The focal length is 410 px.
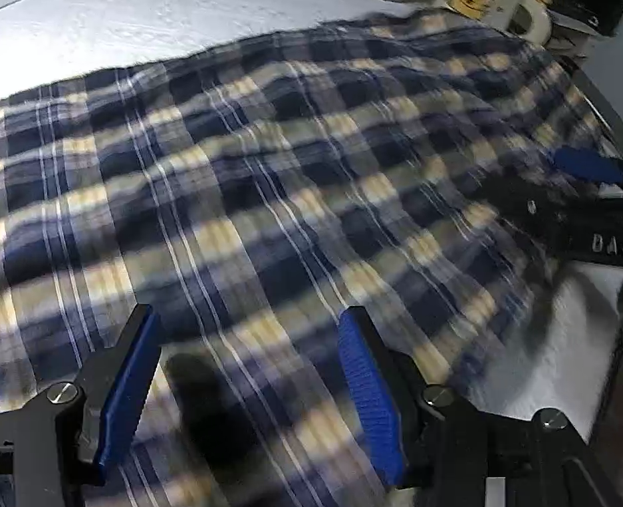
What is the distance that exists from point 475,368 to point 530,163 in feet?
0.534

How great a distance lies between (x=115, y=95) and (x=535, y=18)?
44.1 cm

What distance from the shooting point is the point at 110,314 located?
129mm

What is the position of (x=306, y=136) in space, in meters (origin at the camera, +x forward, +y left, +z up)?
(0.196, 0.002, 0.057)

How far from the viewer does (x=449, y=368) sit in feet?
0.494

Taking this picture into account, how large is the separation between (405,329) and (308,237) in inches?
2.10

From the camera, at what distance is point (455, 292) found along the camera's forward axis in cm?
17.1

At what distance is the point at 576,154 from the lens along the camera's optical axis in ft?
0.798

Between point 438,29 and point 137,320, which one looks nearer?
point 137,320

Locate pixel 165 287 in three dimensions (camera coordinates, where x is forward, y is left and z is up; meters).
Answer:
(0.142, 0.052, -0.013)

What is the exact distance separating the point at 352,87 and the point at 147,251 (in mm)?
150

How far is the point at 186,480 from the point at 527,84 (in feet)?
1.054

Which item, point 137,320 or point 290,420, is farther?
point 290,420

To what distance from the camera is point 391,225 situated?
18.4 centimetres

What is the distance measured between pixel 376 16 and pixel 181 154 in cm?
19.4

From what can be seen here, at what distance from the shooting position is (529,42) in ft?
0.870

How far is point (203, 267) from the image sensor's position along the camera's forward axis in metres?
0.149

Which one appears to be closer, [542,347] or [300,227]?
[300,227]

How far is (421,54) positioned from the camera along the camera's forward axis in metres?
0.270

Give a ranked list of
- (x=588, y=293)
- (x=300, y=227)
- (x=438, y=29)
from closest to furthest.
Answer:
(x=300, y=227) < (x=588, y=293) < (x=438, y=29)

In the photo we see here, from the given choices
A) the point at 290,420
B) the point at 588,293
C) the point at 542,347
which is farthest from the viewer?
the point at 588,293

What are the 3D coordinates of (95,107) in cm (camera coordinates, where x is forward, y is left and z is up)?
(17.8, 10.9, 7.4)

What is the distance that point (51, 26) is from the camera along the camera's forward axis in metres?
0.230
